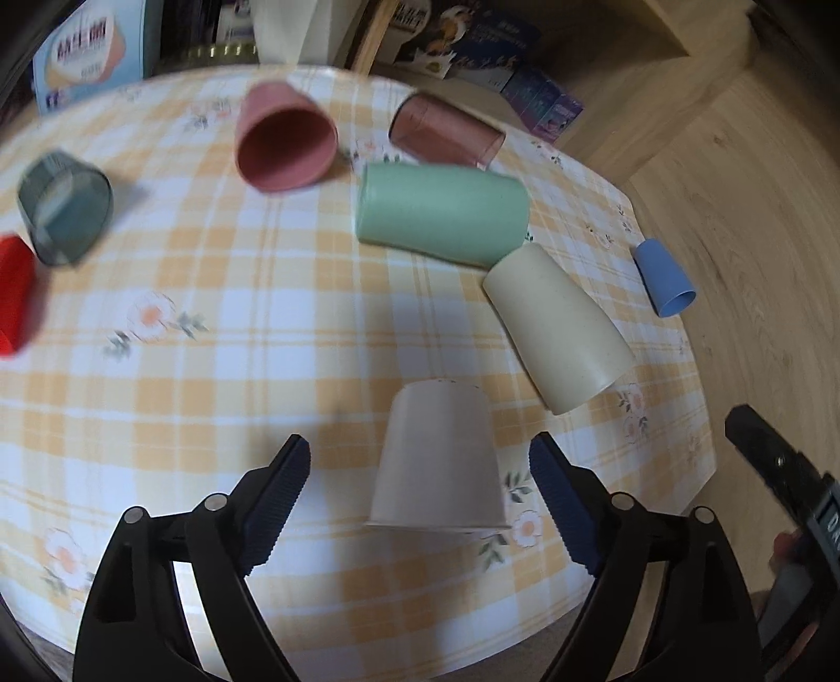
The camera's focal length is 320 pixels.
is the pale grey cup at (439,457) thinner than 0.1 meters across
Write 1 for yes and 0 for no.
1
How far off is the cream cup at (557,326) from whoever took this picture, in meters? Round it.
around 0.18 meters
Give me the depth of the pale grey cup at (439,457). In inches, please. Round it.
around 5 inches
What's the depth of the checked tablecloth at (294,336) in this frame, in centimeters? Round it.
around 17 centimeters
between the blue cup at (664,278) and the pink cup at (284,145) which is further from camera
the blue cup
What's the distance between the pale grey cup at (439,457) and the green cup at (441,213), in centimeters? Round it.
around 14 centimeters
